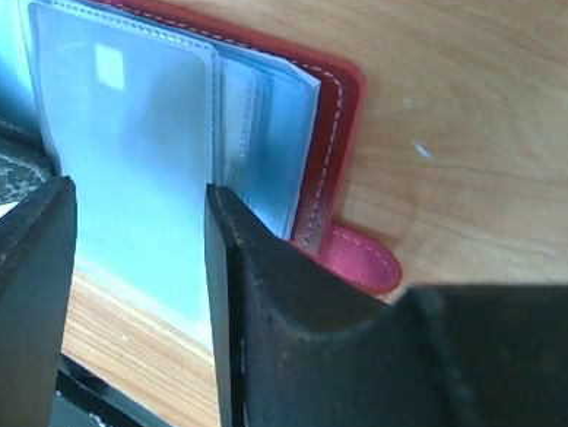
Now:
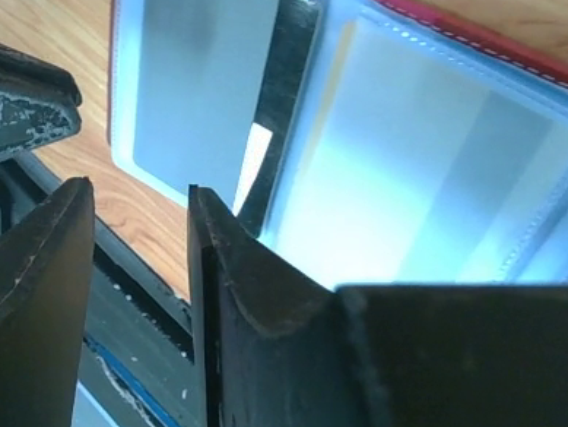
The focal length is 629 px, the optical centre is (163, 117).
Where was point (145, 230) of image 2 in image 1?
out of view
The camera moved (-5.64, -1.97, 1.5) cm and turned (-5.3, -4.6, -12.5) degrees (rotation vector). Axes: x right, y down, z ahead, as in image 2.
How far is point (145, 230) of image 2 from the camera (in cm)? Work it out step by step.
Match in image 1: out of view, so can't triangulate
Estimated depth ≈ 26.4 cm
